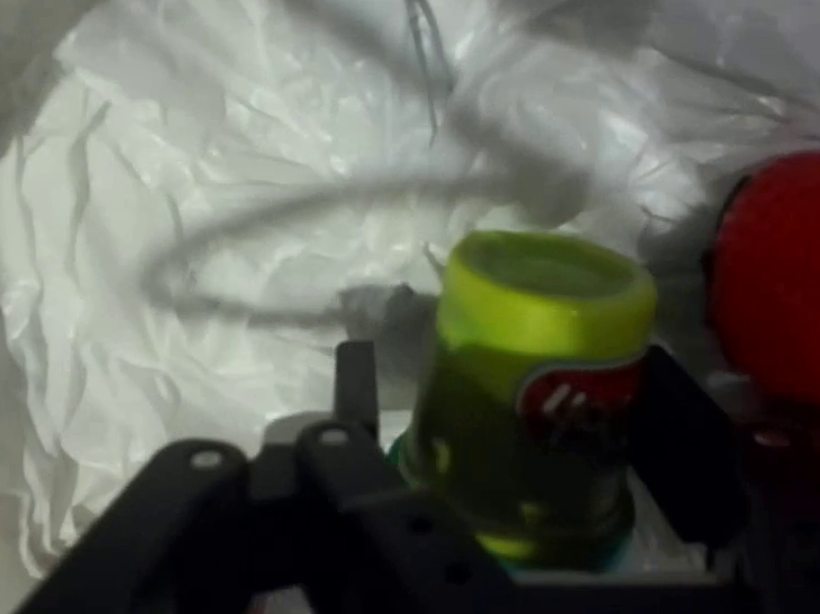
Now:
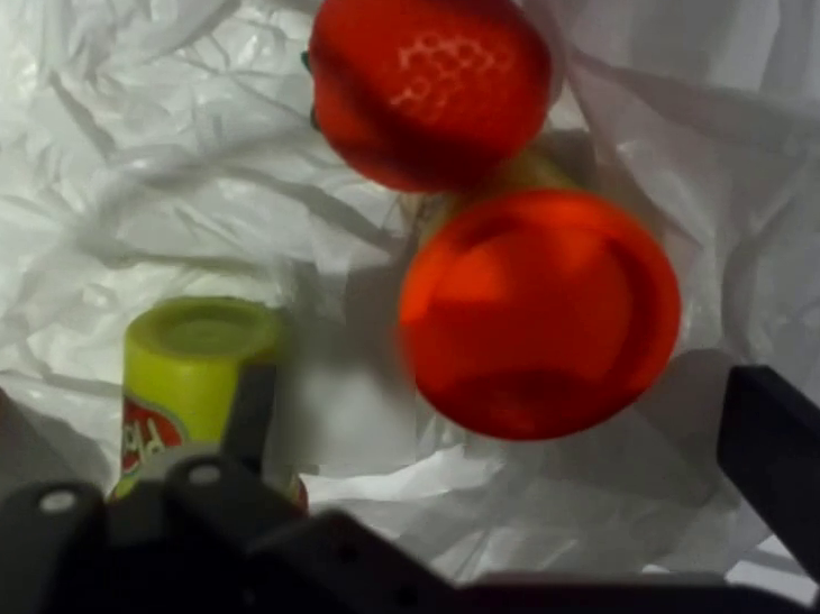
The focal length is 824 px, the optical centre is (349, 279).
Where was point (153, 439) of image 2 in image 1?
out of view
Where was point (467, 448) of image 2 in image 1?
out of view
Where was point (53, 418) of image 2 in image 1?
hidden
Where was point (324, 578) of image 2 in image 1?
on the gripper
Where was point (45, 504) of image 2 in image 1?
on the gripper
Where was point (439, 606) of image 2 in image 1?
on the gripper
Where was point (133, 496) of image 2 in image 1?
on the gripper
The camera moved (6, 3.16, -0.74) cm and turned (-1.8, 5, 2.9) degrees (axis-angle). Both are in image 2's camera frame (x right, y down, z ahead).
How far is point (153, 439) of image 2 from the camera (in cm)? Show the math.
Same point in image 1: out of view, so can't triangulate
Depth by eye ≈ 18.4 cm
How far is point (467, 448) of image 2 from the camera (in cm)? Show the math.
Same point in image 1: out of view, so can't triangulate
Depth by eye ≈ 22.7 cm
